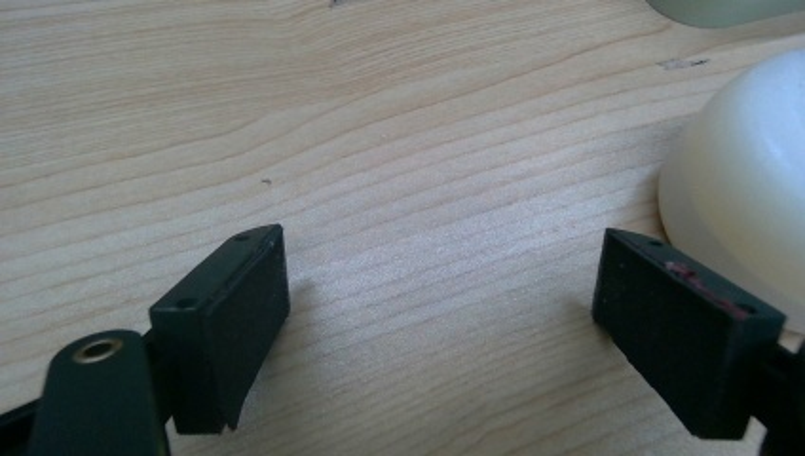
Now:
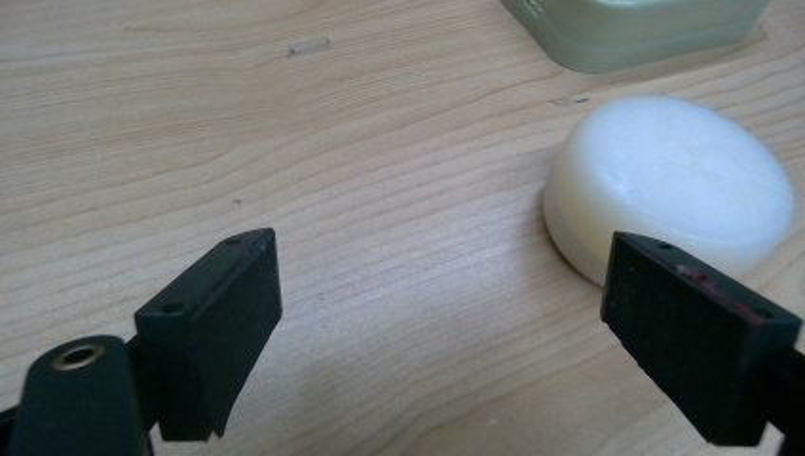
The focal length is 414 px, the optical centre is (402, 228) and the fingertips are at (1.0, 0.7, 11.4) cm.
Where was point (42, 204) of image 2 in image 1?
[40, 178]
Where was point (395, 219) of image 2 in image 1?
[463, 210]
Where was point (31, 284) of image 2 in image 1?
[21, 276]
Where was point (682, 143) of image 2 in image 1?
out of view
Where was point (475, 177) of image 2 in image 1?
[564, 158]
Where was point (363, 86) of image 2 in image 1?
[420, 42]
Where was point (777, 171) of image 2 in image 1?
out of view
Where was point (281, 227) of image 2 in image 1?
[320, 215]
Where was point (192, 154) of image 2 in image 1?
[215, 122]
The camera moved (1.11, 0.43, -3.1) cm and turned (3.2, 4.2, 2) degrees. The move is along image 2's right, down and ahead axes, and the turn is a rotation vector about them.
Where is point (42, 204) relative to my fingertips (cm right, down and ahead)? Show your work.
In image 1: (40, 178)
Lens distortion: small
Without the rotation = (40, 178) rotated by (-3.2, -4.2, -2) degrees = (-17, 213)
Disparity in x = -17 − 42 = -59 px
Pixels from centre = -17 − 402 = -419 px
Depth = (focal length × move right − pixels from centre × move ahead) ÷ disparity = (414 × 1.11 − (-419) × (-3.1)) ÷ (-59) = (459.54 − 1298.9) ÷ (-59) = -839.36 ÷ (-59) = 14.2 cm
Right of the camera ≈ -12.5 cm
Down from the camera ≈ -0.8 cm
Offset = (right, down, depth) − fingertips = (-12.5, -0.8, 14.2) − (1.0, 0.7, 11.4) = (-13.5, -1.5, 2.8) cm
Between the fingers? no
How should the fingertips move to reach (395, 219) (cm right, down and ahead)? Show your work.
In image 1: (463, 210)
Lens distortion: small
Without the rotation = (463, 210) rotated by (-3.2, -4.2, -2) degrees = (432, 232)
Disparity in x = 432 − 395 = 37 px
Pixels from centre = 432 − 402 = 30 px
Depth = (focal length × move right − pixels from centre × move ahead) ÷ disparity = (414 × 1.11 − 30 × (-3.1)) ÷ 37 = (459.54 − (-93)) ÷ 37 = 552.54 ÷ 37 = 14.9 cm
Right of the camera = (x − centre x) × depth ÷ focal length = (395 − 402) × 14.9 ÷ 414 = -0.3 cm
Down from the camera = (y − centre y) × depth ÷ focal length = (219 − 228) × 14.9 ÷ 414 = -0.3 cm
Offset = (right, down, depth) − fingertips = (-0.3, -0.3, 14.9) − (1.0, 0.7, 11.4) = (-1.3, -1.0, 3.5) cm
Between the fingers? no
